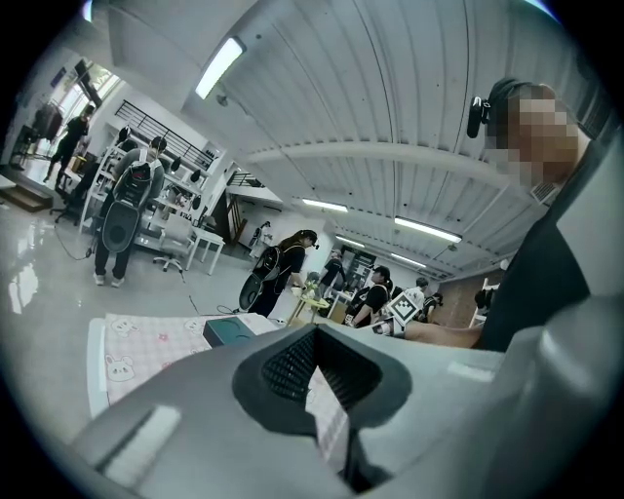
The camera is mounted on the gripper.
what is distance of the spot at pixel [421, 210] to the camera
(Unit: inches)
90.1
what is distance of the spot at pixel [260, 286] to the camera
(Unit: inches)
63.9
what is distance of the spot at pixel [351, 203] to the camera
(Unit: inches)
131.0
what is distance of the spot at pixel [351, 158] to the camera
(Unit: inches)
78.4
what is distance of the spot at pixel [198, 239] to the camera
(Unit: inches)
87.0
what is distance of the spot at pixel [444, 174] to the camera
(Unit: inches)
54.6
